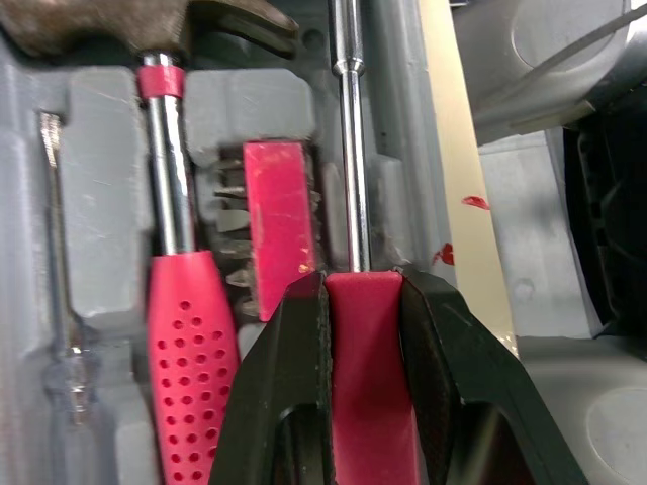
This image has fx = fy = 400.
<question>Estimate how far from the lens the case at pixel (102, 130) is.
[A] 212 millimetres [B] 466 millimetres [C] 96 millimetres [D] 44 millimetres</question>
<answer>C</answer>
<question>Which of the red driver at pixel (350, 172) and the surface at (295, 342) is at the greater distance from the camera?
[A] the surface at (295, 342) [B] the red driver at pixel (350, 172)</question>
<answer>B</answer>
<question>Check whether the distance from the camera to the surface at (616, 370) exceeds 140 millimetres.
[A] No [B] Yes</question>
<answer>B</answer>
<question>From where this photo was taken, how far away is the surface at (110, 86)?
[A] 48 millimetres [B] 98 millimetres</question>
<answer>B</answer>
